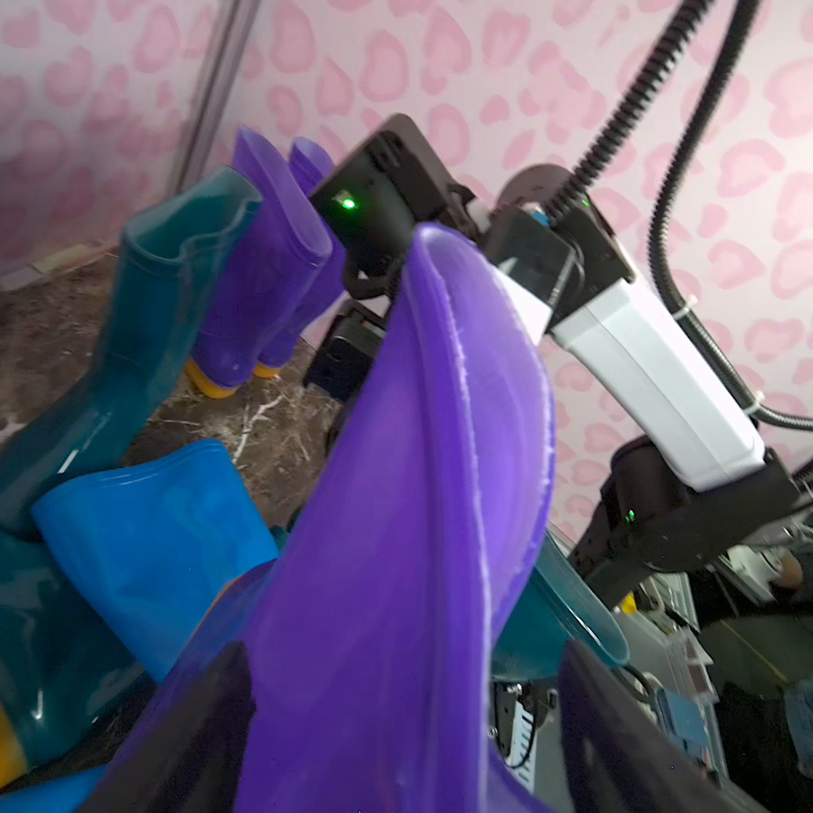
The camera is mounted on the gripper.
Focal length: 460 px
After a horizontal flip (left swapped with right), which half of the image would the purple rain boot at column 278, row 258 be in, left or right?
right
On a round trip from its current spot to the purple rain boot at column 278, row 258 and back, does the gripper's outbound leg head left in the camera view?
yes
